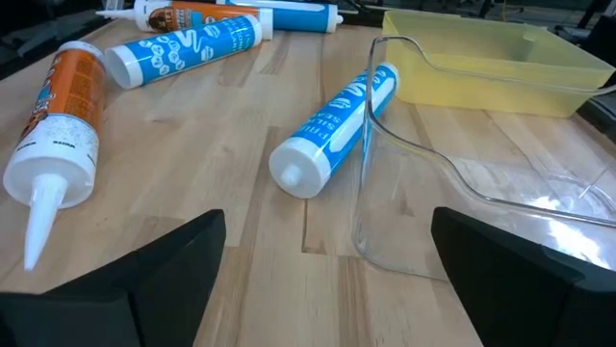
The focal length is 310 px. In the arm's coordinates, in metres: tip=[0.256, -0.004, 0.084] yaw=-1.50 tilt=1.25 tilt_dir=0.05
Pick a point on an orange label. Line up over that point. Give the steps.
Orange label: pixel (71, 95)
Where the gripper would land: below the picture
Offset right in the picture ~ -0.209 m
Offset up in the picture ~ 0.173 m
Picture right, in the arm's axes = (cos(yaw), sin(yaw)) = (cos(-1.50), sin(-1.50)) = (0.071, -0.997)
Picture up, in the arm's axes = (-sin(yaw), cos(yaw)) = (0.997, 0.071)
Move = offset right * picture right + offset up * picture up = -0.209 * (0.071, -0.997) + 0.173 * (0.997, 0.071) = (0.158, 0.221) m
New position = tip + move = (0.256, -0.004) + (0.158, 0.221) = (0.414, 0.217) m
Distance to move = sqrt(0.158**2 + 0.221**2) = 0.272 m
Lined up before moving (within 0.02 m)? 0.272 >= 0.02, so no
